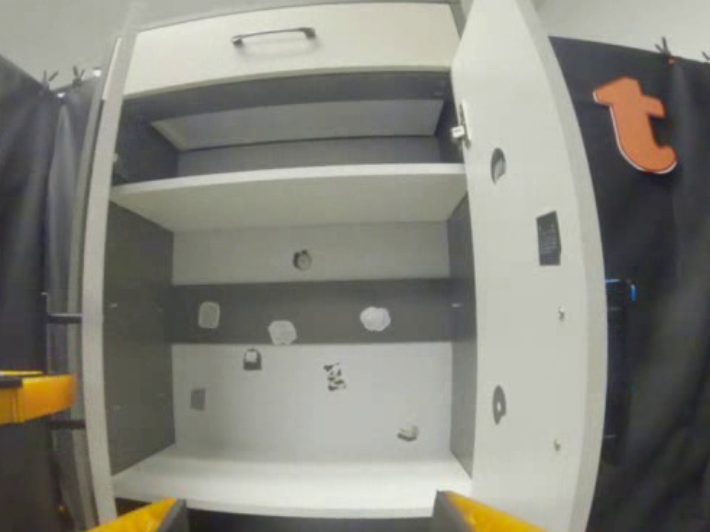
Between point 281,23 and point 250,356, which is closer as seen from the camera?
point 281,23

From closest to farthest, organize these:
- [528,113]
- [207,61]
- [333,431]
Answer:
[528,113]
[207,61]
[333,431]

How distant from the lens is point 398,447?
60.7 cm

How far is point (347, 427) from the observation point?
61.6cm

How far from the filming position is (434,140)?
662mm

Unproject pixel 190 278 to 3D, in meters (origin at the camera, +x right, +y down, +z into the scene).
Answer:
(-0.259, 0.017, 0.662)

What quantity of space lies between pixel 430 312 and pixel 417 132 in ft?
1.029

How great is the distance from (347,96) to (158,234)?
0.356 metres

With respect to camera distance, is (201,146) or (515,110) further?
(201,146)

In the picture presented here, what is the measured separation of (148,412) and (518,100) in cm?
61.1

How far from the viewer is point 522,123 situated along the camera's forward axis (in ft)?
0.907

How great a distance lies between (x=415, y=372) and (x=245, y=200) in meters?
0.366

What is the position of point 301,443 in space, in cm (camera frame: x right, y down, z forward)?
(-7.8, 30.3, 61.3)

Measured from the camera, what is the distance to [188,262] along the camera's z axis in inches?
26.22

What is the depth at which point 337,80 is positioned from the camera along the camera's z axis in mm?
471

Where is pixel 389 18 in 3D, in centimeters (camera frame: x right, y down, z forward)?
(5.6, -36.0, 45.3)

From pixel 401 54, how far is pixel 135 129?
1.162 ft

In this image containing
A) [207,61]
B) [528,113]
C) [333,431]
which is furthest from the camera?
[333,431]

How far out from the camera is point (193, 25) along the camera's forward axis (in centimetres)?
45.2

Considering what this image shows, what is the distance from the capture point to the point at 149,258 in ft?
1.899

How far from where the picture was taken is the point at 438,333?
63.8 centimetres

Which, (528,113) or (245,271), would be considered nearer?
(528,113)

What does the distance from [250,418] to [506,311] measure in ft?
1.495
